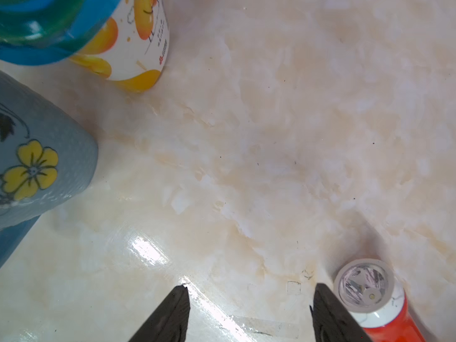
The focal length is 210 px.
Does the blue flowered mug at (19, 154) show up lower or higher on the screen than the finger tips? higher
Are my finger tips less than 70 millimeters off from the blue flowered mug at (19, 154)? no
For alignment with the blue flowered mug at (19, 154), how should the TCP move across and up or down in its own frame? left: 90 millimeters, then up: 59 millimeters
